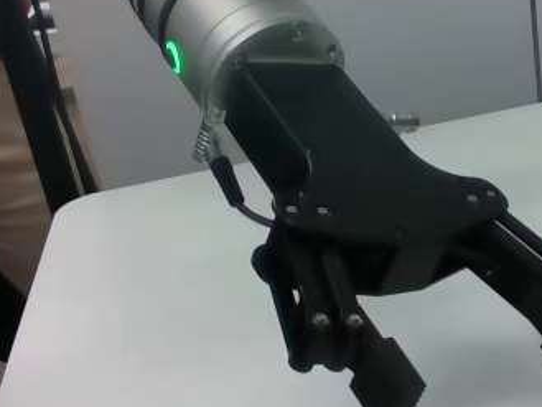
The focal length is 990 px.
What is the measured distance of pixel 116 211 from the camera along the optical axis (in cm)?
71.2

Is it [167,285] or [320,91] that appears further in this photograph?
[167,285]

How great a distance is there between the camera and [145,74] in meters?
0.850

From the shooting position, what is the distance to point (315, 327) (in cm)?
30.8

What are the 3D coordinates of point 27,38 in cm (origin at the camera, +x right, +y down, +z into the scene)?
(-27.0, -18.5, 115.2)

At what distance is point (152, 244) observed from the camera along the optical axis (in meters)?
0.646

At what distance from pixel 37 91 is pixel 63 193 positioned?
12.3 centimetres

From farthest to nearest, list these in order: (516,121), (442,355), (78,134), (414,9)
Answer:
(78,134) → (414,9) → (516,121) → (442,355)

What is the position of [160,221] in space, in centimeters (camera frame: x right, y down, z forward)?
(-7.3, 1.2, 67.7)

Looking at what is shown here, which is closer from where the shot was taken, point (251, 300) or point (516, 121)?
point (251, 300)

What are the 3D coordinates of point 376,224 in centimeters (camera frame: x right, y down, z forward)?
(3.5, 0.7, 33.2)

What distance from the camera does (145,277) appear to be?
0.606 metres

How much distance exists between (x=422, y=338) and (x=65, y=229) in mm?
309

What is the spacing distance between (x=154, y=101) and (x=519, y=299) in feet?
1.806

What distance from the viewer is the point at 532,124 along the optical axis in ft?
2.306

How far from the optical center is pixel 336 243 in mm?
331

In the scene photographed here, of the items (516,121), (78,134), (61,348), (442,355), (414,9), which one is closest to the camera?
(442,355)

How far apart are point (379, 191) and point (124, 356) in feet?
0.762

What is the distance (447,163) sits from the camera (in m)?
0.668

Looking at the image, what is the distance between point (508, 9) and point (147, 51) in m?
0.301

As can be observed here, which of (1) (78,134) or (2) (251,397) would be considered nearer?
(2) (251,397)

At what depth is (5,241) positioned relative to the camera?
145.0 centimetres

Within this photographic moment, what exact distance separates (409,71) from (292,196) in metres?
0.525
